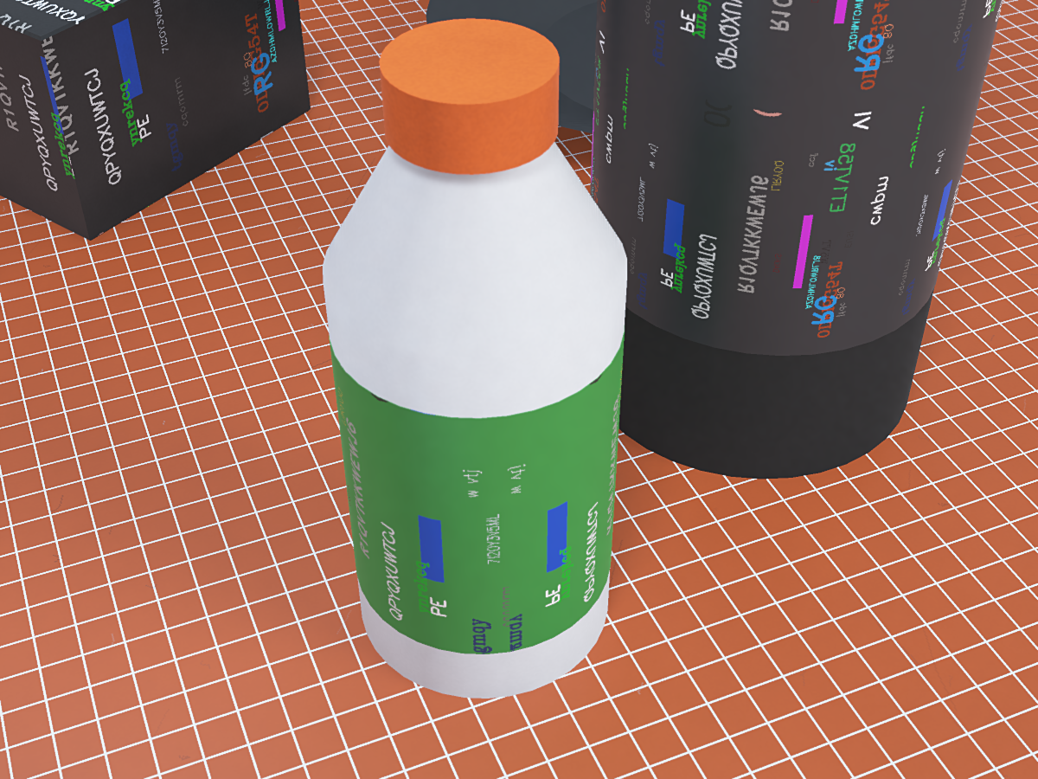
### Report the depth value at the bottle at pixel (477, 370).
24.1 cm.

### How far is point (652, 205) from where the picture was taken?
31.5 cm.

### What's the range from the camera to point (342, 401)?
26.7 cm.

